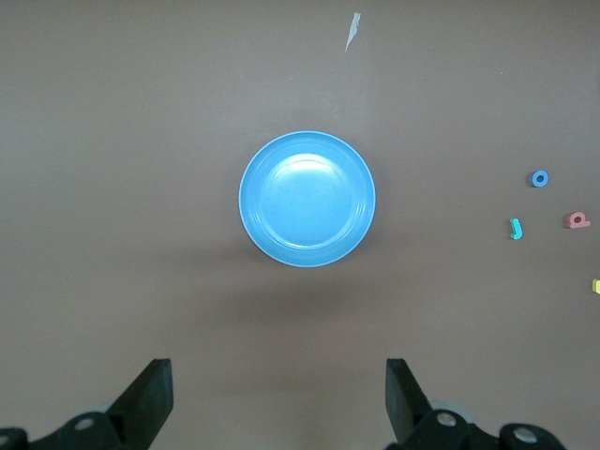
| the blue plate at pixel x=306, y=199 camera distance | 54.1 centimeters |
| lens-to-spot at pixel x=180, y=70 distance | 51.5 centimeters |
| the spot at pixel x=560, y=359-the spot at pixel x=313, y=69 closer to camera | The spot at pixel x=313, y=69 |
